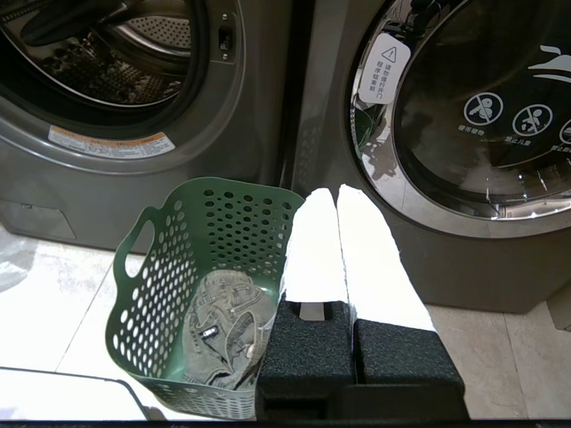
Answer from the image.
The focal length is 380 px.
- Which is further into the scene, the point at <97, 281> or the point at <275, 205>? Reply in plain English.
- Farther: the point at <97, 281>
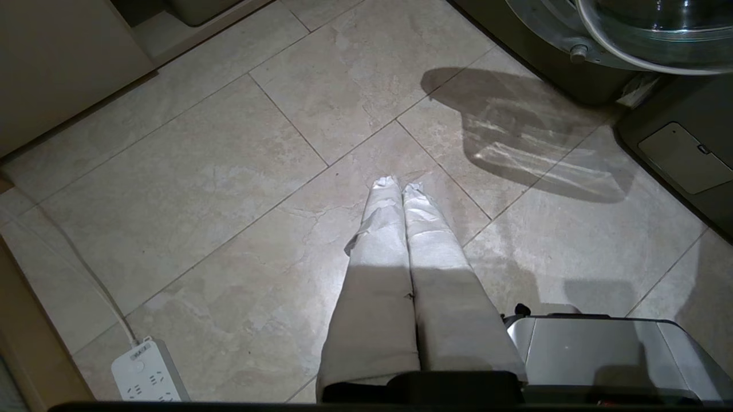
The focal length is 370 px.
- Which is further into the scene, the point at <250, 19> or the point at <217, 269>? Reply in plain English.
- Farther: the point at <250, 19>
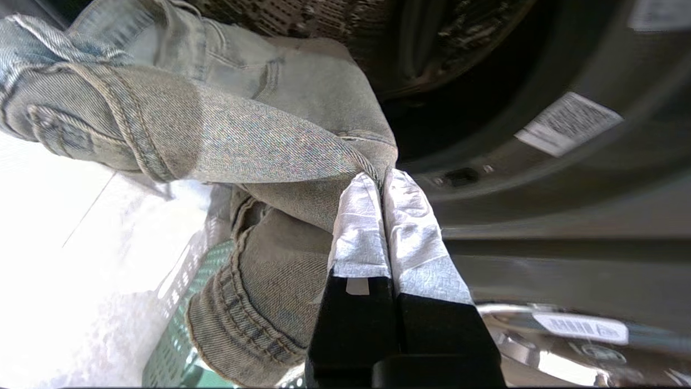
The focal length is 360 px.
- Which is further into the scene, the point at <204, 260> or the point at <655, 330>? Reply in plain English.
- Farther: the point at <204, 260>
